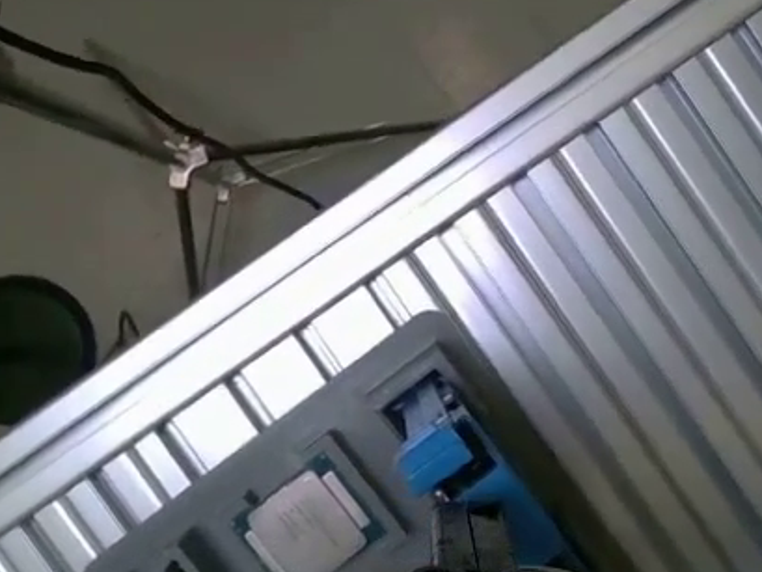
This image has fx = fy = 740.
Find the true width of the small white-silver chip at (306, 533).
4.8 centimeters.
